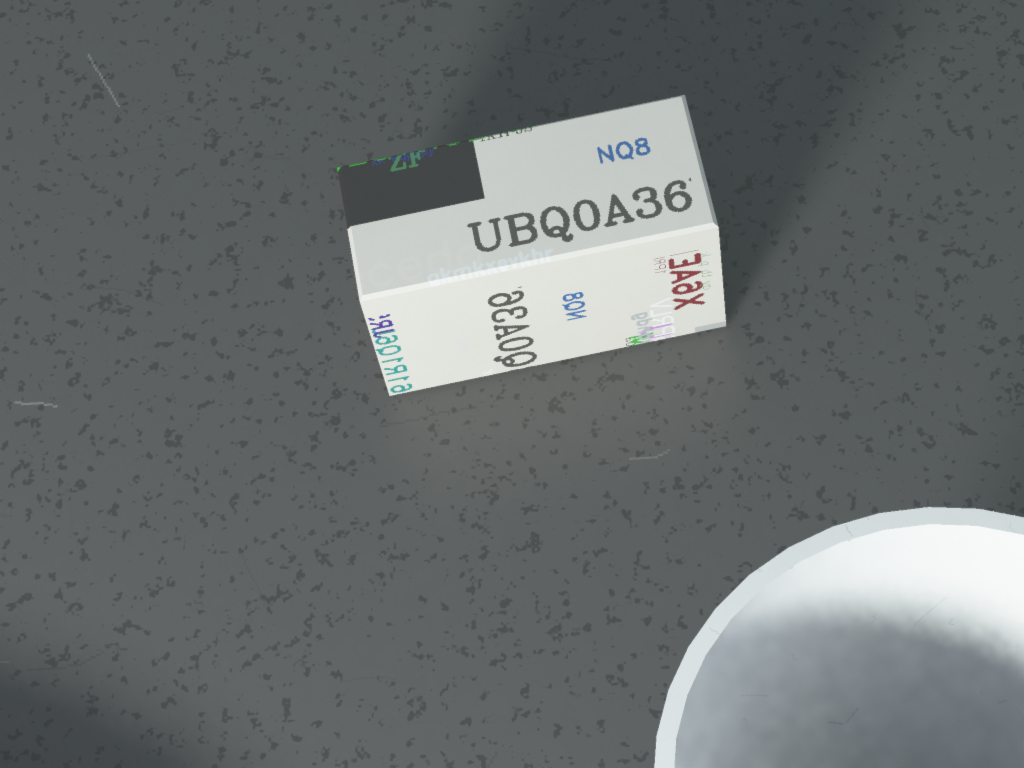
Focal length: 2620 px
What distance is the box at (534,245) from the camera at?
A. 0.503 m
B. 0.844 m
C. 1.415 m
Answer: A
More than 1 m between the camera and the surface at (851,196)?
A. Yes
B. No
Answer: B
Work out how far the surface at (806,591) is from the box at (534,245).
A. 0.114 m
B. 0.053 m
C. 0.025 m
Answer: A
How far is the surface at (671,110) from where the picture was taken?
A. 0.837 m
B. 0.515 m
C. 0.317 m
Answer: B
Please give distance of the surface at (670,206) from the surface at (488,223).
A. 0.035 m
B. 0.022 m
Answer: A
